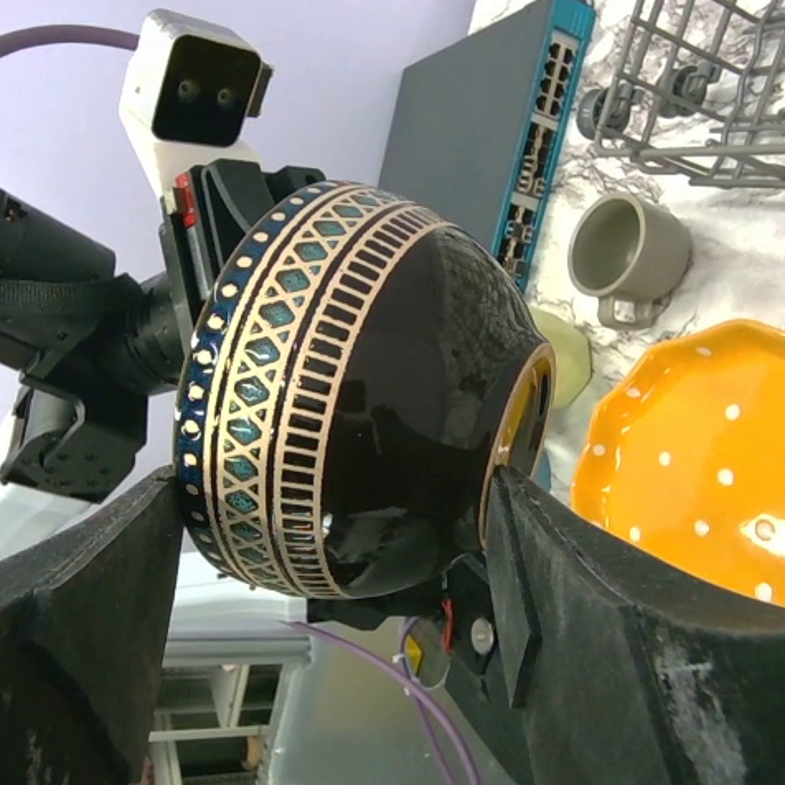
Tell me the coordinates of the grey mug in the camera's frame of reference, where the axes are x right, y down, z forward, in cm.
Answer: 17.0, -7.8, 39.5
